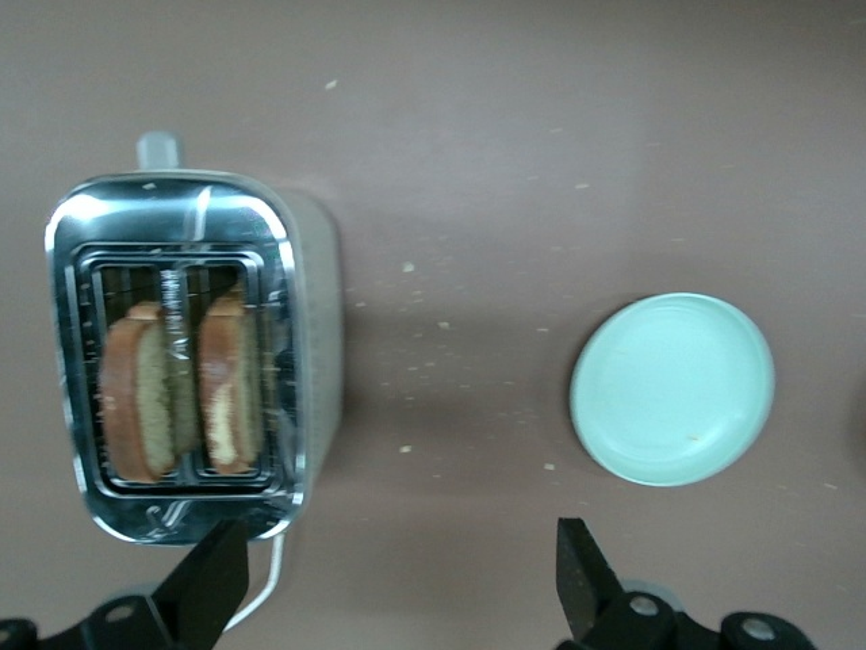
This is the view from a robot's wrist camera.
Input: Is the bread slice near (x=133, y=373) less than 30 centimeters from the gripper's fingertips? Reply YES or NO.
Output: YES
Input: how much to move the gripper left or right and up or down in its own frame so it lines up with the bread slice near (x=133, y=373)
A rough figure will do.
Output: 16 centimeters to the left, then 3 centimeters up
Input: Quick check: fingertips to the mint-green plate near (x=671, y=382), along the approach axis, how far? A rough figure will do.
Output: 37 centimeters
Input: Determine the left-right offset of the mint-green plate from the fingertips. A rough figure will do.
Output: 25 centimeters to the right
